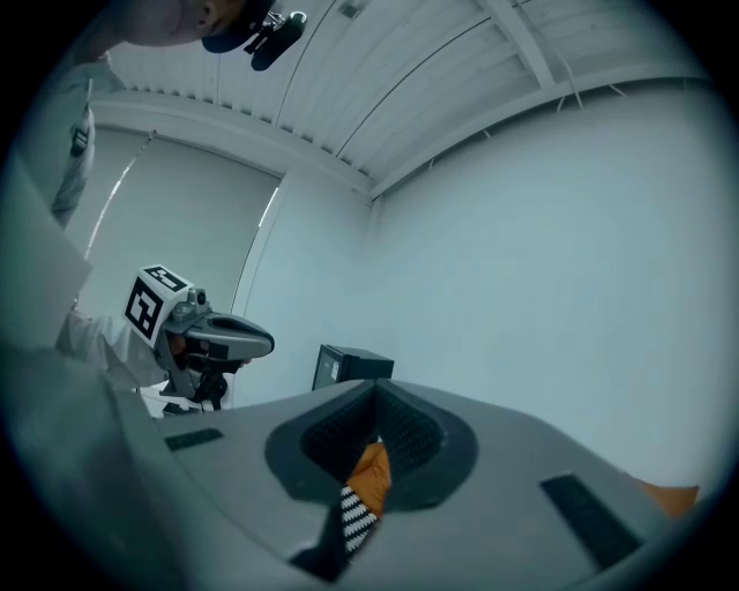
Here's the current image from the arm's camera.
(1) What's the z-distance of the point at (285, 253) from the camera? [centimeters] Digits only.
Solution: 136.0
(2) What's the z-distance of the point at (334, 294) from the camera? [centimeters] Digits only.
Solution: 156.5
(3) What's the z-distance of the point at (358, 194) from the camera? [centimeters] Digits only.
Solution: 182.5
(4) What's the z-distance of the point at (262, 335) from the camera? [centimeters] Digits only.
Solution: 20.0
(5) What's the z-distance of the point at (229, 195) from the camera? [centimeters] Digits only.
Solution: 120.2
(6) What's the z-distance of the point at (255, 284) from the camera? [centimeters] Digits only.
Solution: 121.3
